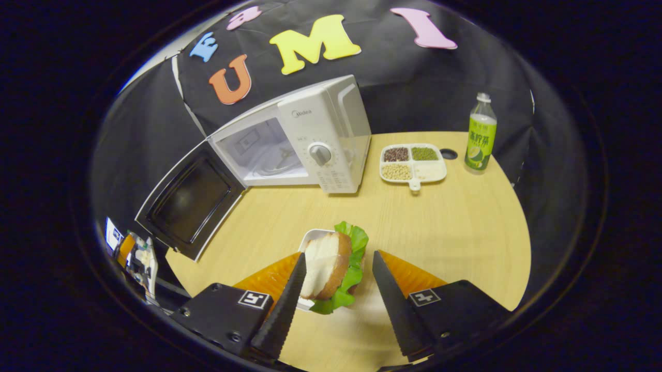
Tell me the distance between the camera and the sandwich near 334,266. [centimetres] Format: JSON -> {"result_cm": 12.8}
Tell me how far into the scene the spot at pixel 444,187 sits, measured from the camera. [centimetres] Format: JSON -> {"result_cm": 28.2}
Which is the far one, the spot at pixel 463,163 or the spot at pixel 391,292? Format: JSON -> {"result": "spot at pixel 463,163"}
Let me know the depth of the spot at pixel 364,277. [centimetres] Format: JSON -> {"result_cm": 21.3}
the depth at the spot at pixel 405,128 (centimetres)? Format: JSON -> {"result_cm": 57.9}
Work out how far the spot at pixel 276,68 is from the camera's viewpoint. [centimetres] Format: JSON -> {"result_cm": 49.3}
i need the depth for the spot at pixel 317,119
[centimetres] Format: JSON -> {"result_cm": 23.0}
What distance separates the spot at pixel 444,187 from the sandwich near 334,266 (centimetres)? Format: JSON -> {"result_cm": 28.2}
